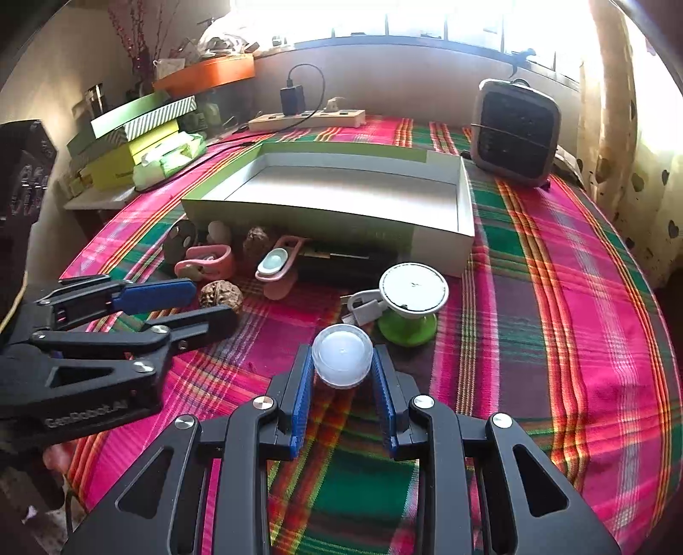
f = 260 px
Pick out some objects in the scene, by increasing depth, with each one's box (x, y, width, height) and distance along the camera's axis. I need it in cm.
1. green and white round stand: [348, 263, 101, 84], 11.7 cm
2. gray portable heater: [471, 79, 90, 108], 21.9 cm
3. green cardboard box: [181, 141, 294, 136], 22.5 cm
4. power strip: [248, 110, 118, 22], 43.1 cm
5. black power adapter: [280, 79, 25, 37], 44.3 cm

